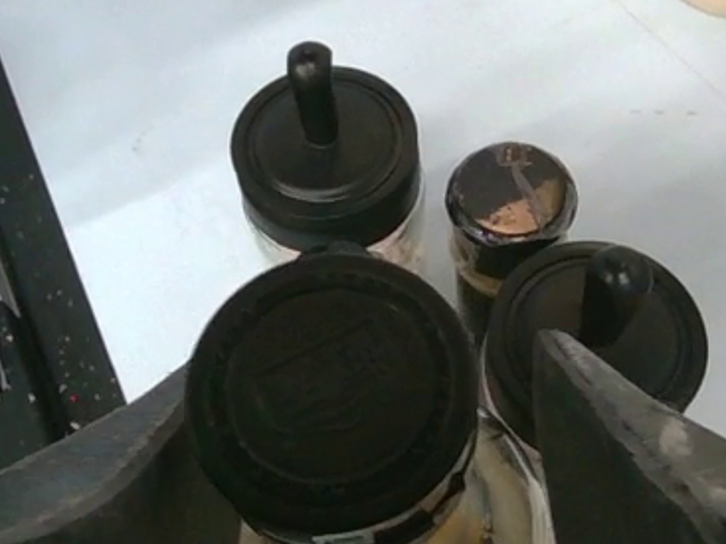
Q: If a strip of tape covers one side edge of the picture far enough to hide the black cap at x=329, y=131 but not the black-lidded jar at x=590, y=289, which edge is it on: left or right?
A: Left
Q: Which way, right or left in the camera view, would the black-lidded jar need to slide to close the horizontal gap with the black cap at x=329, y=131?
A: Left
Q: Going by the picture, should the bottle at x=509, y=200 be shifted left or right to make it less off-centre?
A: Left
